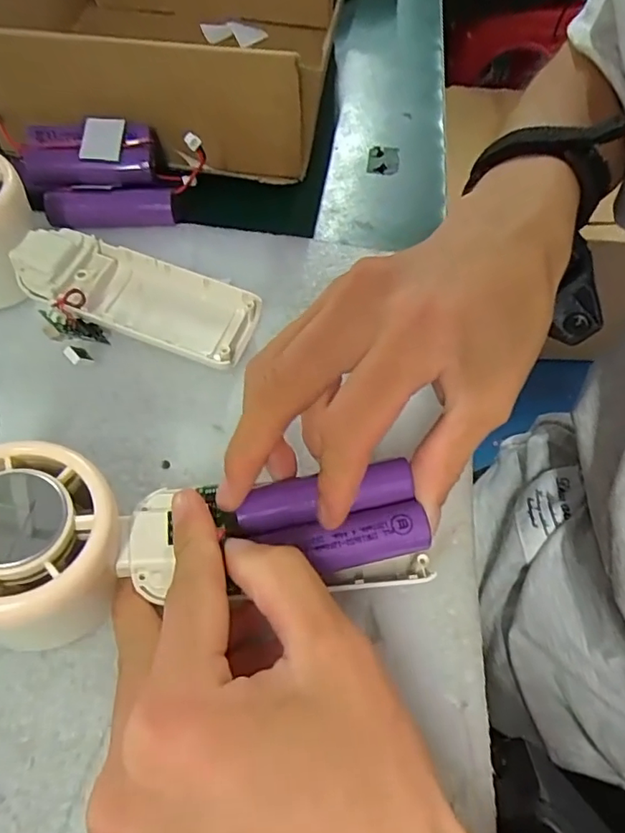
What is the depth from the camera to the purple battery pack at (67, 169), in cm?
30.6
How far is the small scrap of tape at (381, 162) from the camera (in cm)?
36.2
